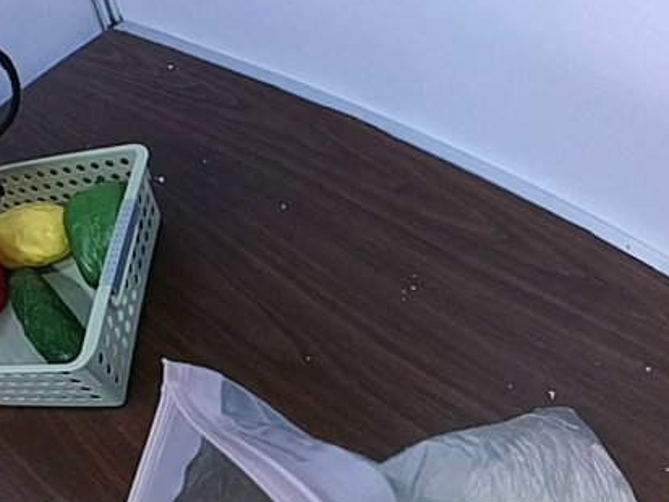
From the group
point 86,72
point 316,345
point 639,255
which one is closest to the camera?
point 316,345

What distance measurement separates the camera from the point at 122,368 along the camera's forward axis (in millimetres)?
386

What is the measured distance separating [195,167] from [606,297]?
40.4 cm

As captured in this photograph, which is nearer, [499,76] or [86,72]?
[499,76]

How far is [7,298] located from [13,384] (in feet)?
0.452

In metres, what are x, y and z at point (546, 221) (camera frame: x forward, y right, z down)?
(0.465, 0.188, -0.029)

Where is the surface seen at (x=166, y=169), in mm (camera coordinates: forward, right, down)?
(544, -173, -85)

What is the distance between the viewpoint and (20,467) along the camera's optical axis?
36.2 cm

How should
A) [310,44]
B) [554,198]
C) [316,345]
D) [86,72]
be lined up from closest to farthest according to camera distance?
1. [316,345]
2. [554,198]
3. [310,44]
4. [86,72]

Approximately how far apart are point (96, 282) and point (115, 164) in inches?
4.16

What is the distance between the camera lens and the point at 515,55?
1.395 ft

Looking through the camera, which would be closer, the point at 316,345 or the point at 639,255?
the point at 316,345

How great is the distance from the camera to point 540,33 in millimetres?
396

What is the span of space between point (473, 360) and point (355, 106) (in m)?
0.314

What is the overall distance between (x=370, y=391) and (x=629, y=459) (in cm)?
19.5

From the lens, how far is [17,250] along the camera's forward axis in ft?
1.454

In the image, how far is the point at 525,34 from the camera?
0.405m

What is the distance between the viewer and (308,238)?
47.1 cm

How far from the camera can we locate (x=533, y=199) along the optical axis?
0.487 meters

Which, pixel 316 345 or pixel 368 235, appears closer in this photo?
pixel 316 345

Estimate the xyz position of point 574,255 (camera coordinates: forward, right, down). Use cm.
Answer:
(44.0, 20.5, 0.1)

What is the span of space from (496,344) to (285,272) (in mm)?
178

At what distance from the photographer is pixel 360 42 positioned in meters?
0.531
